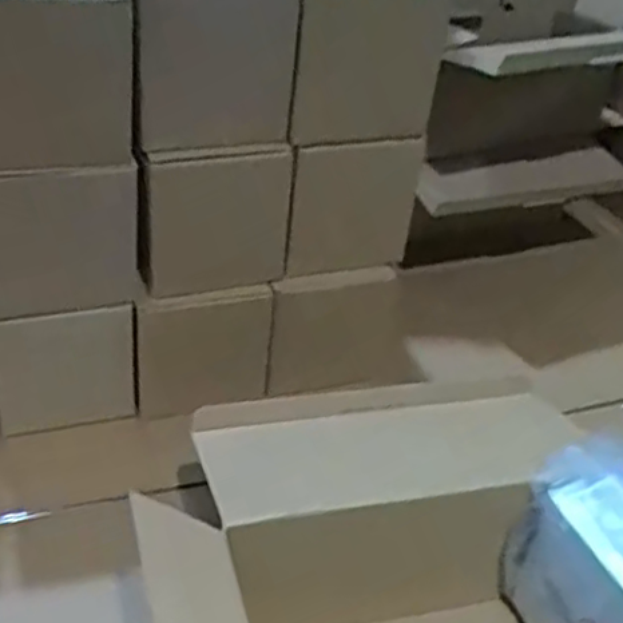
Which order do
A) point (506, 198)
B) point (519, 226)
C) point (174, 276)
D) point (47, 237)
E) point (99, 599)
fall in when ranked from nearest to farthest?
1. point (99, 599)
2. point (47, 237)
3. point (174, 276)
4. point (506, 198)
5. point (519, 226)

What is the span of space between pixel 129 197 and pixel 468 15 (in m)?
0.48

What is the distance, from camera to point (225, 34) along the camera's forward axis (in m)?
0.47

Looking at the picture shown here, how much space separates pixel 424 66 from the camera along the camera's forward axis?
0.53 m

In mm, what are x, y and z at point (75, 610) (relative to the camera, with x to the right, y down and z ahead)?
(-126, 160, 430)

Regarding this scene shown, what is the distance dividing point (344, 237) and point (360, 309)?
51mm

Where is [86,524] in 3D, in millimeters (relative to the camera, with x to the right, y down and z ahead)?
(-138, 131, 495)

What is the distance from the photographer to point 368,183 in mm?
549

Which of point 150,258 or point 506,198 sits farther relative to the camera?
point 506,198

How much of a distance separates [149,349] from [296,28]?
0.735 feet

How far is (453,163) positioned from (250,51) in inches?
12.28

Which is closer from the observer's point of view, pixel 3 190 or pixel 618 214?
pixel 3 190

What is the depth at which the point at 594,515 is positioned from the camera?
405 mm

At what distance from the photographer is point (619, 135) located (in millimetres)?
816

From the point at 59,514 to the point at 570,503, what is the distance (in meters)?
0.29

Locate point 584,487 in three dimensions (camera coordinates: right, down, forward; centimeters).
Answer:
(13.4, 8.7, 41.6)

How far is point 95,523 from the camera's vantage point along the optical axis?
49.6 cm

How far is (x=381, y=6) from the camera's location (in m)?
0.48

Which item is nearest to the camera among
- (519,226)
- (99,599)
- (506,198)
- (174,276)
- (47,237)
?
(99,599)

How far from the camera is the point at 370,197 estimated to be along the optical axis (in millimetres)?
558

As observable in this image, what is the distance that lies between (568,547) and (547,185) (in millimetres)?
403

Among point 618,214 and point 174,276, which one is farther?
point 618,214

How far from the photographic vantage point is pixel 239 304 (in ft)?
1.77
